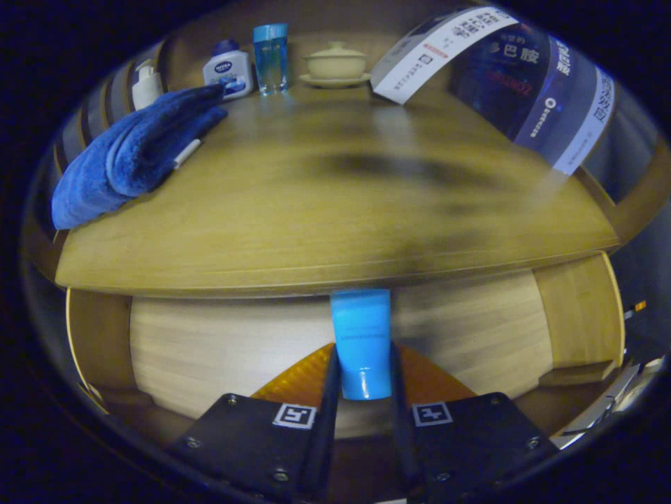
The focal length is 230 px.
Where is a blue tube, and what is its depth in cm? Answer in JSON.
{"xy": [361, 343], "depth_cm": 13.0}
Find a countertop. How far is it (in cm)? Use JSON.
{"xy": [333, 210], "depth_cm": 9.2}
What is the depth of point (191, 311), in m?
0.171
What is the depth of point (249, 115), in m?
0.144
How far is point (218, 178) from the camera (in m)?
0.100
